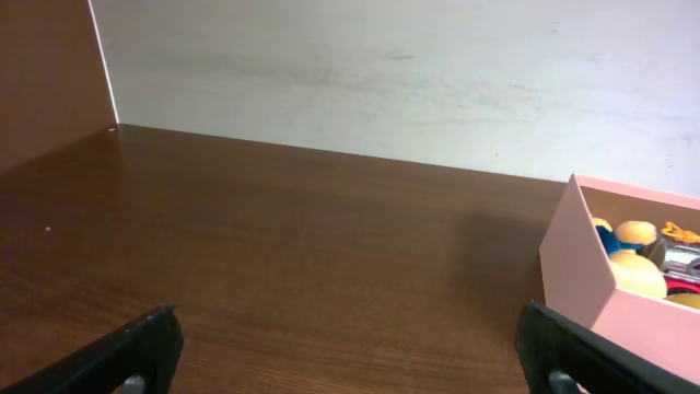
What depth would a depth sensor at the camera report for the surface at (324, 140)?
25.0in
Estimate the distance from the camera to the surface at (313, 346).
11.3in
Determine the additional camera distance of the surface at (489, 167) over the surface at (504, 35).
4.0in
I need to know: is the surface at (156, 363) over 7in from the camera?
no
